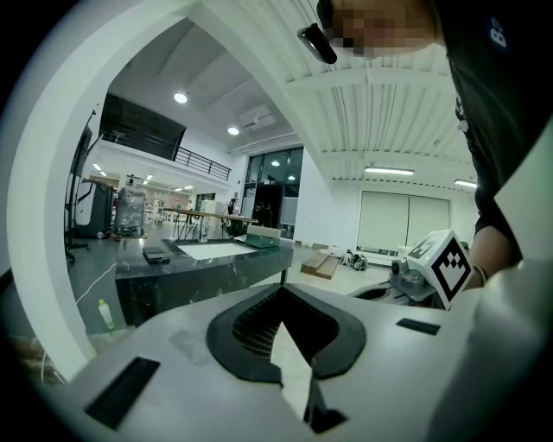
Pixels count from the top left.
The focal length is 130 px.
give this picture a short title fisheye view of a bright open workspace
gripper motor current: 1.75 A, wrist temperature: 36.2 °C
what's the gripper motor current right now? the gripper motor current is 1.75 A.
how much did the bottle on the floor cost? can't tell from the photo
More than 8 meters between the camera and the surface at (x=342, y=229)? No.
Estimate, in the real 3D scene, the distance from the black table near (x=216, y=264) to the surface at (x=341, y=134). 3.10 meters.
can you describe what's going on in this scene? it's a wide fisheye view of a big indoor space with white walls, a ribbed ceiling and a railing on an upper level. a dark marbled table stands in the middle, and someone in a dark top is at the right next to a cube with a black and white marker pattern. part of the gripper shows at the bottom.
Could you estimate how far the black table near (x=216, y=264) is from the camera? 0.45 meters.
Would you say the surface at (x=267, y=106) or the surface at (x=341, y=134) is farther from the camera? The surface at (x=267, y=106).
